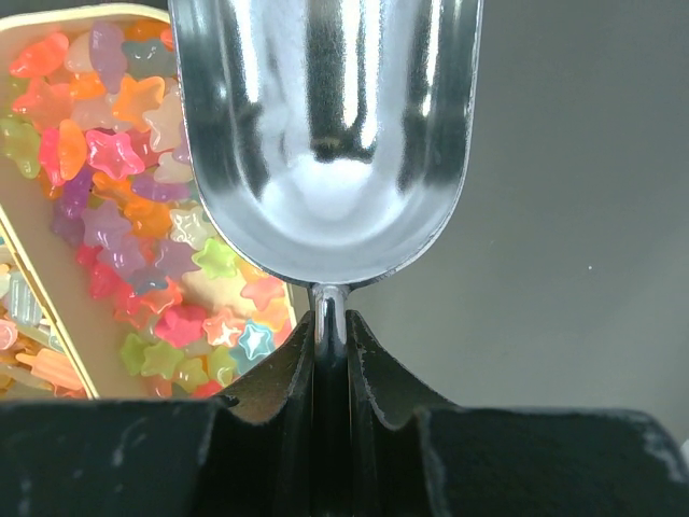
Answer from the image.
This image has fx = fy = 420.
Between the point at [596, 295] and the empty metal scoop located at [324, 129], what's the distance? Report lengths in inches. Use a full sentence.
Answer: The distance separating the point at [596, 295] and the empty metal scoop located at [324, 129] is roughly 7.3 inches.
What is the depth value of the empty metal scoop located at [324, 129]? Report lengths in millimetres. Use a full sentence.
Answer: The distance from the camera to the empty metal scoop located at [324, 129] is 95 millimetres.
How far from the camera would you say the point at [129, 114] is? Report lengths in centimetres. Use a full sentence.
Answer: The estimated depth of the point at [129, 114] from the camera is 14.6 centimetres.
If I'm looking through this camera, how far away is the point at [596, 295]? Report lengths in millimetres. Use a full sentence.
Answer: Relative to the camera, the point at [596, 295] sits at a depth of 214 millimetres.
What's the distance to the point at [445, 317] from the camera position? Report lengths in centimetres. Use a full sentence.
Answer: In camera coordinates, the point at [445, 317] has a depth of 22.2 centimetres.
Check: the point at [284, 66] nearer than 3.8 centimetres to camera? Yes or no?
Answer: No.
